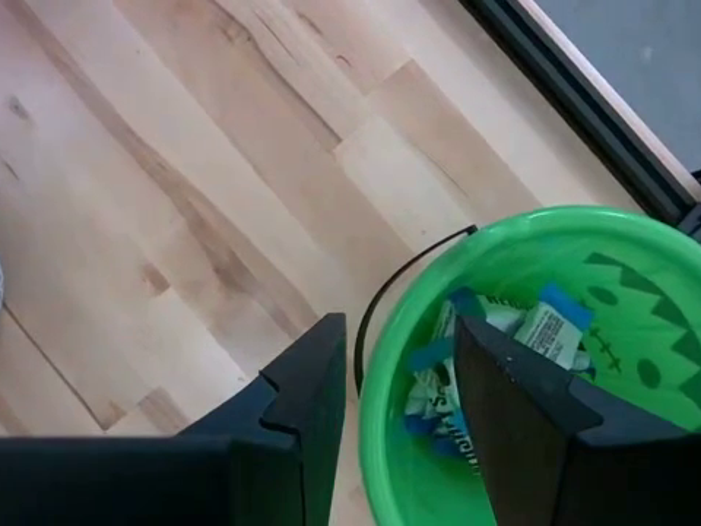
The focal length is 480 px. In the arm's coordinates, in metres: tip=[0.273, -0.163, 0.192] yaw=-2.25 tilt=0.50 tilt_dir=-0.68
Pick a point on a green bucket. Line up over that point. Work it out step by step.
Green bucket: pixel (698, 364)
Spot straight below the gripper: (396, 336)
Offset right in the image ≈ 0.137 m
Offset up in the image ≈ -0.013 m
Image right, in the arm's axes = (cos(yaw), sin(yaw)) = (cos(-2.25), sin(-2.25)) = (-0.628, -0.778)
Image up, in the arm's axes = (-sin(yaw), cos(yaw)) = (0.778, -0.628)
Move = offset right * image right + offset up * image up = 0.137 * (-0.628, -0.778) + (-0.013) * (0.778, -0.628) = (-0.096, -0.098) m
Goal = tip + move = (0.273, -0.163) + (-0.096, -0.098) = (0.177, -0.261) m
Length of the move = sqrt((-0.096)^2 + (-0.098)^2) = 0.137 m
Lined up before the move (within 0.02 m)? 0.137 >= 0.02, so no
